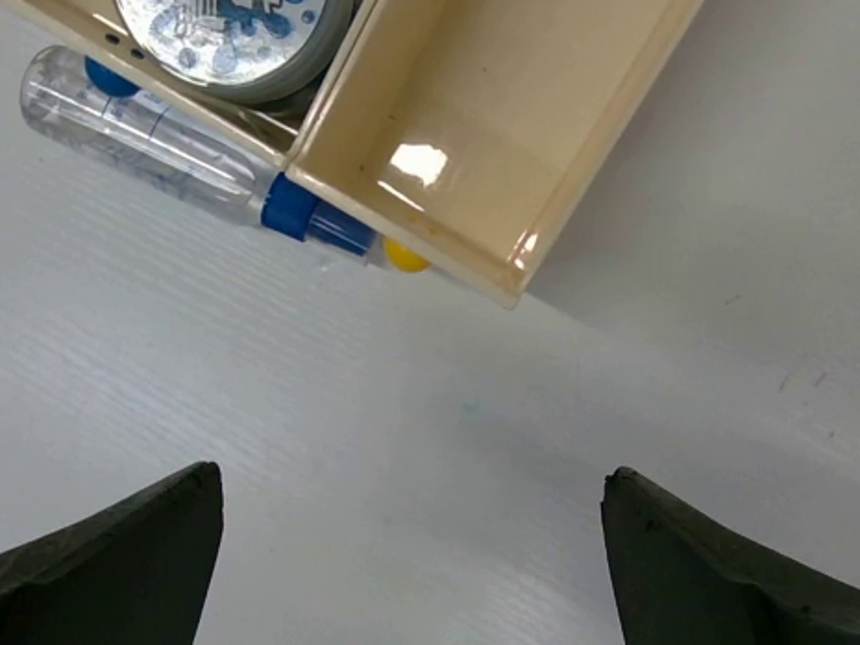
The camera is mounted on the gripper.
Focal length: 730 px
After a 10 inches push forward along its pointing axis, is the end effector still shy of the blue cap at <296, 213>? Yes or no? -> no
Do we move right or left to line up with the blue cap at <296, 213>? -> left
